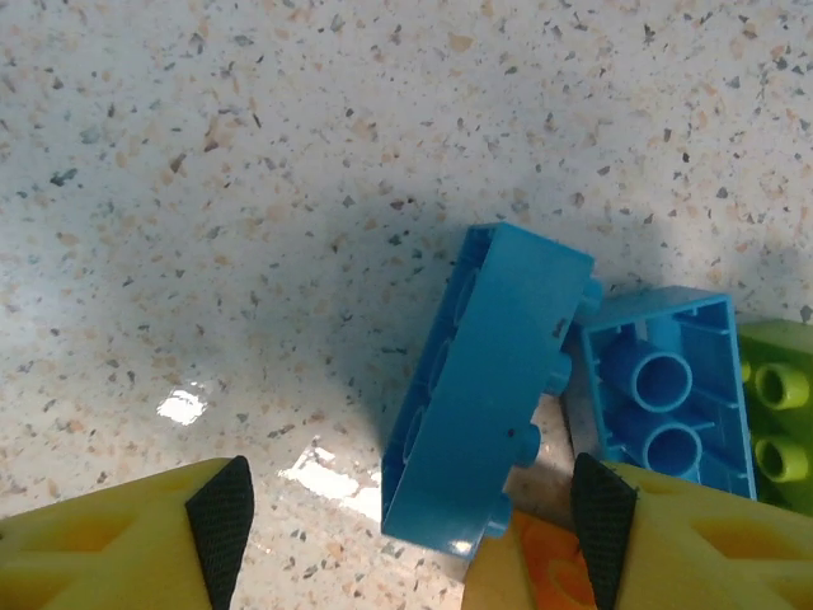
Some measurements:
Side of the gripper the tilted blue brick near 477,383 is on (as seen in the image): right
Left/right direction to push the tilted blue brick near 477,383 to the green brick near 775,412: right.
